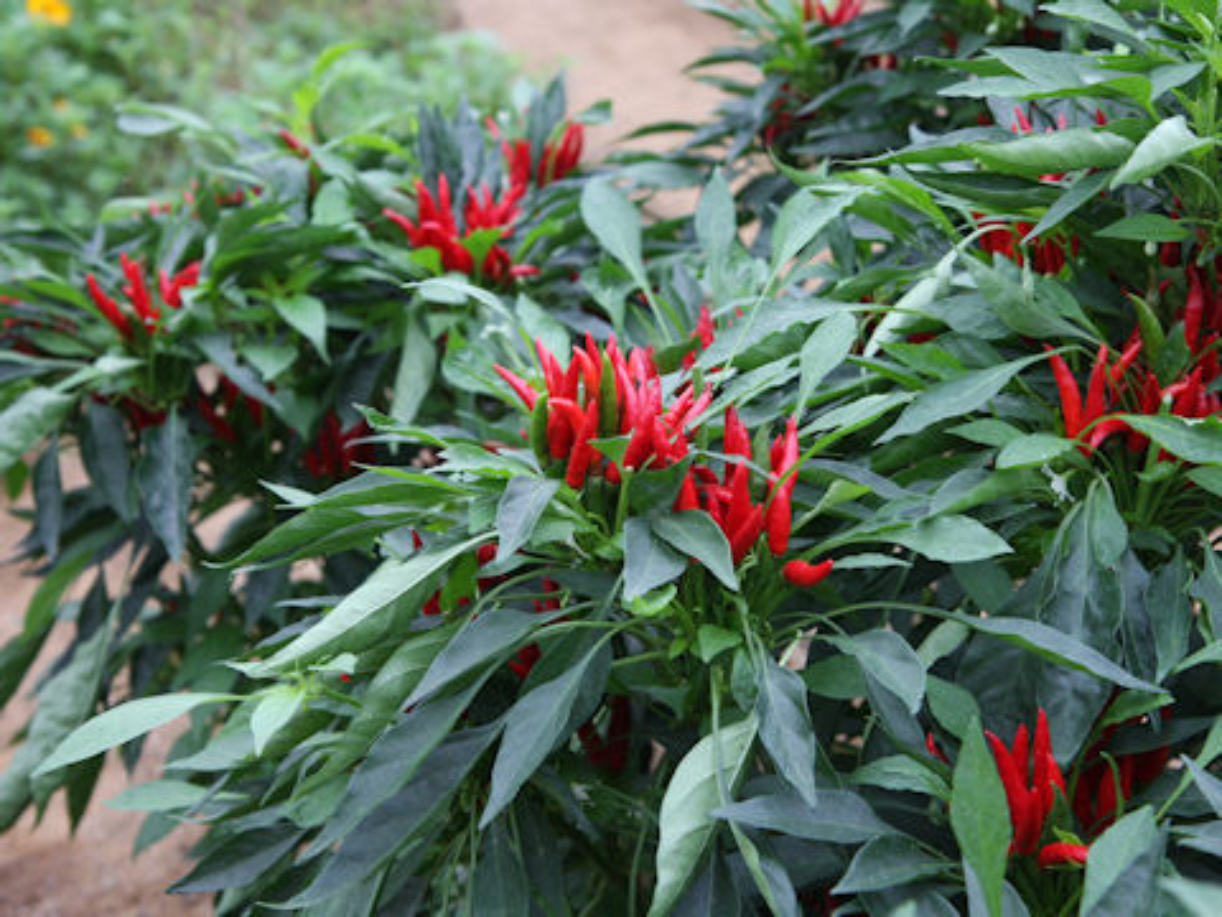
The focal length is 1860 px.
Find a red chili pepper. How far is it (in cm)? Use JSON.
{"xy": [1027, 790], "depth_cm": 68.1}
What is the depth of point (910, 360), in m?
0.74
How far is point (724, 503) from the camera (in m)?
0.73
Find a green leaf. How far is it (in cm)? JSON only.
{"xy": [370, 599], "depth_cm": 70.1}
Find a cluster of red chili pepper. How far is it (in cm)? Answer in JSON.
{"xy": [660, 444], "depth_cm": 69.9}
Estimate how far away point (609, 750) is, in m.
0.89
